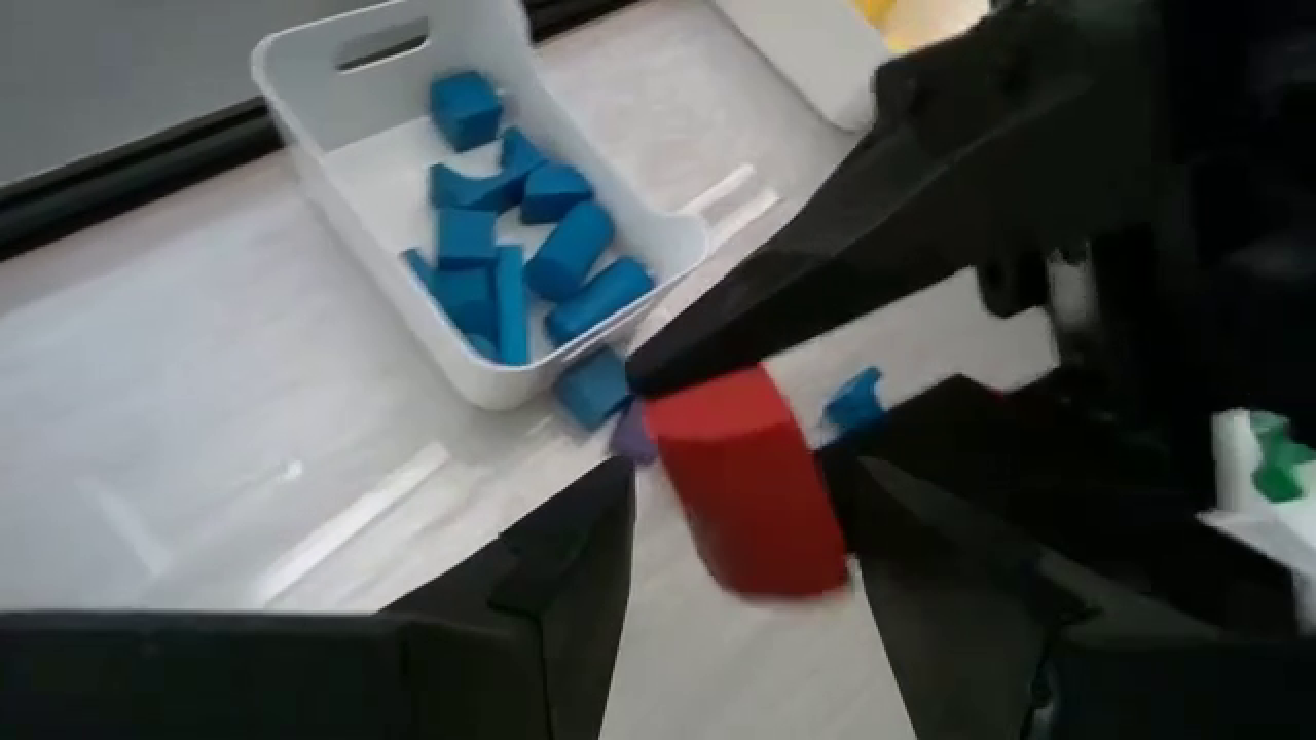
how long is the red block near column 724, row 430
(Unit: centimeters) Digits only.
3.8
